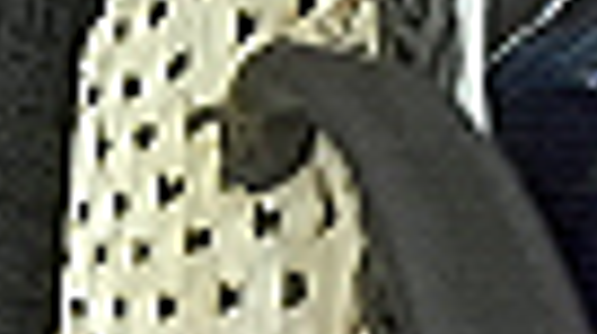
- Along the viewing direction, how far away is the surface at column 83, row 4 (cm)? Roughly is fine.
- 37 cm
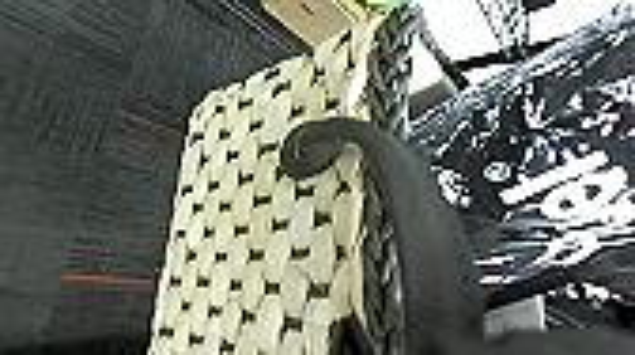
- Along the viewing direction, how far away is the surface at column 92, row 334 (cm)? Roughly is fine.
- 65 cm
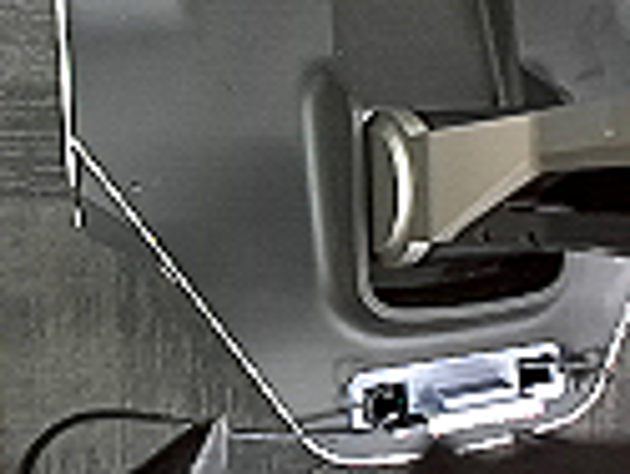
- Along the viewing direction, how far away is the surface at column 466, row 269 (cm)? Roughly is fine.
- 47 cm
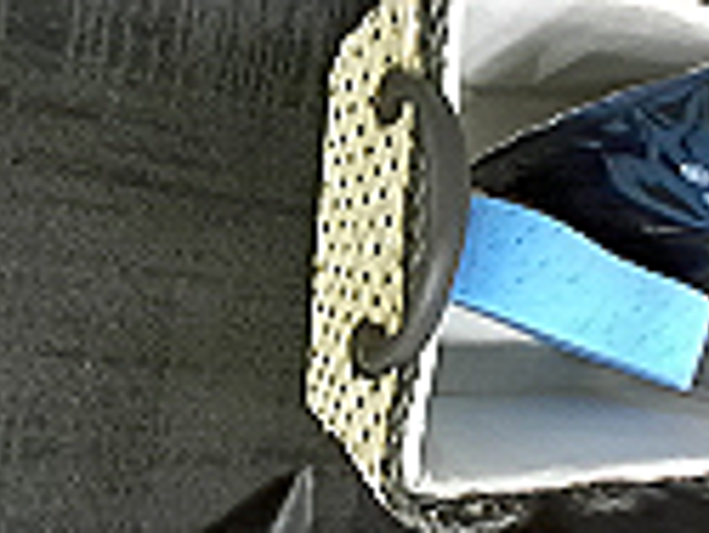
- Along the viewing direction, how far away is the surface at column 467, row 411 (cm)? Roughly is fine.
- 36 cm
